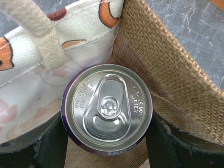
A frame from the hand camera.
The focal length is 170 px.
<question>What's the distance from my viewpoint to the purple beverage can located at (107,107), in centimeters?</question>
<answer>The depth is 10.2 cm.</answer>
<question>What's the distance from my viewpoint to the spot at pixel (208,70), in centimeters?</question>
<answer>The depth is 23.3 cm.</answer>
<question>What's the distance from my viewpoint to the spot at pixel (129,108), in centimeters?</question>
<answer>The depth is 10.4 cm.</answer>
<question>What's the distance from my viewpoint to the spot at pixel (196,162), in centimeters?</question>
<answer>The depth is 5.7 cm.</answer>
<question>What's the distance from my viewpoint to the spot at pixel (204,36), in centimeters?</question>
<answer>The depth is 24.1 cm.</answer>
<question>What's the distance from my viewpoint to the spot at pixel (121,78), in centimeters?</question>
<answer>The depth is 10.7 cm.</answer>
